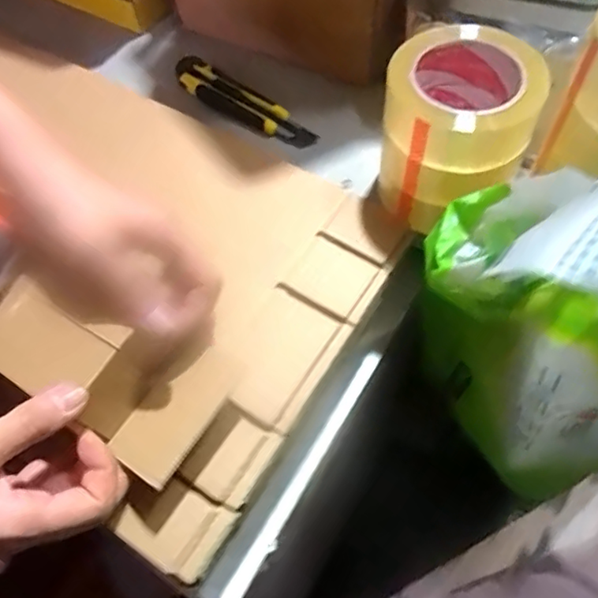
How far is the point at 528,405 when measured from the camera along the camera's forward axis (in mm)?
388

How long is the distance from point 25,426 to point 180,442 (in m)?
0.115

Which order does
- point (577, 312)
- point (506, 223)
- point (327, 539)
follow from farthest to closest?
1. point (327, 539)
2. point (506, 223)
3. point (577, 312)

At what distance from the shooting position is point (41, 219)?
347mm

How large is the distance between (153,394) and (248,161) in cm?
24.5

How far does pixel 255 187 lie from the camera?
513 millimetres

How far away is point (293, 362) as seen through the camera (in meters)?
0.434

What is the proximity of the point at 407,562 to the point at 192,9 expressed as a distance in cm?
106.8

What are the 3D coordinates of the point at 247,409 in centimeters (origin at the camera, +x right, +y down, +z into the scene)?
(-3.7, 8.0, 41.6)

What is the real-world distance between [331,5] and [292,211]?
19.3cm

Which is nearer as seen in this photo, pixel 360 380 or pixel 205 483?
pixel 205 483

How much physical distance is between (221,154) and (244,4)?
0.168 metres

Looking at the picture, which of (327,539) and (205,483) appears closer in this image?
(205,483)

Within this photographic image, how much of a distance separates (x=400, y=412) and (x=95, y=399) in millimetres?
949

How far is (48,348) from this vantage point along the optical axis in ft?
1.216

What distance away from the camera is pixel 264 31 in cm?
59.4

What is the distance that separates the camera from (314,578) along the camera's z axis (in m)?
1.208

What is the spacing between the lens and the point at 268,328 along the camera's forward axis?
1.475 ft

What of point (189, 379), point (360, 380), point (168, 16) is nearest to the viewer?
point (189, 379)

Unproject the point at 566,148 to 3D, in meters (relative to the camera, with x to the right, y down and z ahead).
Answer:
(0.166, -0.093, 0.356)

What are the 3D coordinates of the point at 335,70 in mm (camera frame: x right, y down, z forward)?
(36, -227, 571)

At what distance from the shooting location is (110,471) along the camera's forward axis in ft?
1.114

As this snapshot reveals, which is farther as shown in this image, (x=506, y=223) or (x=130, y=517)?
(x=130, y=517)
